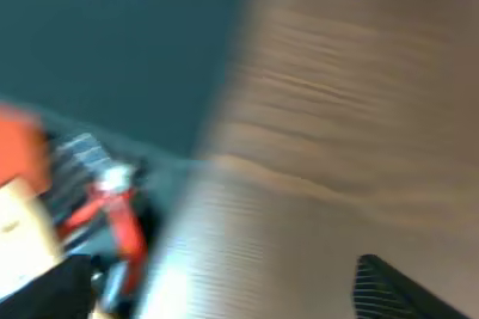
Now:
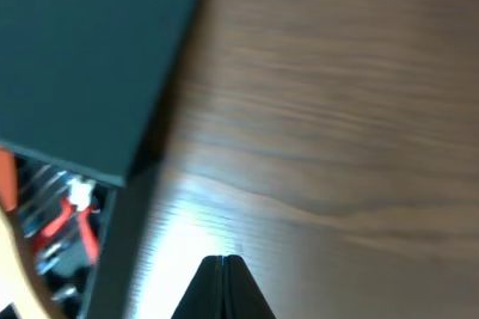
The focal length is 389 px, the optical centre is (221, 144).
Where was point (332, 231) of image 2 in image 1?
[353, 207]
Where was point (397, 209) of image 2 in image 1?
[409, 186]
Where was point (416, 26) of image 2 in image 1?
[442, 22]
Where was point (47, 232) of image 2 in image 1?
[75, 217]
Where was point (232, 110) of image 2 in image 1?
[270, 92]
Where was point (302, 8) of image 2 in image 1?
out of view
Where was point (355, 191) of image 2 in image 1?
[376, 171]
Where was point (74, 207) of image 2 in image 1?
[105, 191]
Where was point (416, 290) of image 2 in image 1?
[417, 256]
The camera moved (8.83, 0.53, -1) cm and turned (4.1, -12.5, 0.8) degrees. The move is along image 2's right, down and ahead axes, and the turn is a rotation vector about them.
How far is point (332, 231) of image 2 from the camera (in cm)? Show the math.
Match in image 1: (353, 207)
Lens distortion: small
With the camera's turn undone = (353, 207) rotated by (-4.1, 12.5, -0.8) degrees = (461, 242)
Parallax in x = 461 − 332 = 129 px
Pixels from centre = 461 − 221 = 240 px
Depth = (focal length × move right − pixels from centre × move ahead) ÷ parallax = (389 × 8.83 − 240 × (-1)) ÷ 129 = (3434.87 − (-240)) ÷ 129 = 3674.87 ÷ 129 = 28.5 cm
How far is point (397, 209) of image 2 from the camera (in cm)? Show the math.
Match in image 1: (409, 186)
Lens distortion: small
With the camera's turn undone = (409, 186) rotated by (-4.1, 12.5, -0.8) degrees = (532, 219)
Parallax in x = 532 − 397 = 135 px
Pixels from centre = 532 − 221 = 311 px
Depth = (focal length × move right − pixels from centre × move ahead) ÷ parallax = (389 × 8.83 − 311 × (-1)) ÷ 135 = (3434.87 − (-311)) ÷ 135 = 3745.87 ÷ 135 = 27.7 cm
